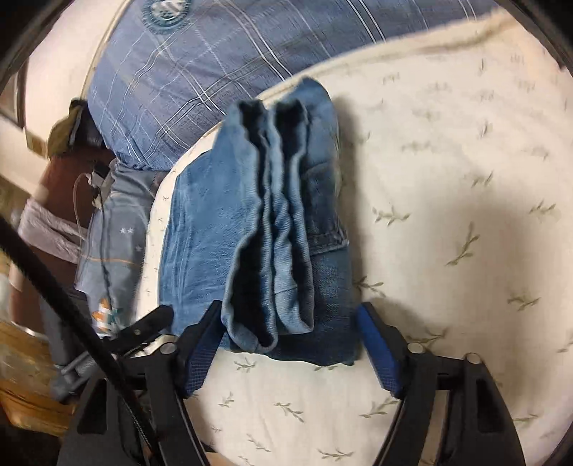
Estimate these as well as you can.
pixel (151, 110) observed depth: 36 centimeters.
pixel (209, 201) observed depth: 17 centimeters.
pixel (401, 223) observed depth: 12 centimeters.
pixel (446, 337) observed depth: 9 centimeters.
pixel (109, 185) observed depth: 51 centimeters.
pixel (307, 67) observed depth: 25 centimeters.
